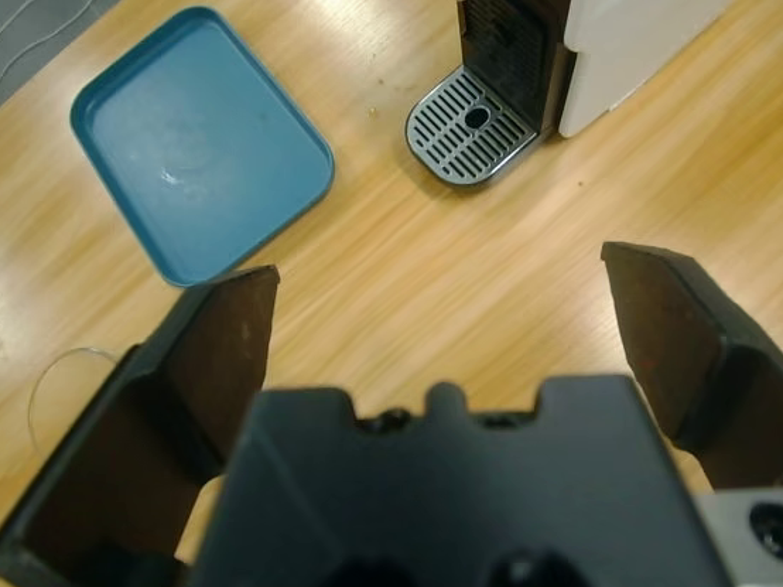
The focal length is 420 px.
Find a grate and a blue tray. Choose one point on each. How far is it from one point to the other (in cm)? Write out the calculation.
Grate: pixel (465, 135), depth ≈ 31.1 cm
Blue tray: pixel (208, 156), depth ≈ 36.0 cm
Offset across the image ≈ 21.8 cm
Depth offset = 36.0 − 31.1 = 4.9 cm
Straight-line distance = √(offset across the image² + depth offset²) = √(21.8² + 4.9²) = 22.3 cm
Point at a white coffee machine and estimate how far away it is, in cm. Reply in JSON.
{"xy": [571, 14], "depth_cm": 19.9}
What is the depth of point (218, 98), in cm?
36.9
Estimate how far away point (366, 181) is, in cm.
34.1
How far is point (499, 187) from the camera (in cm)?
32.7
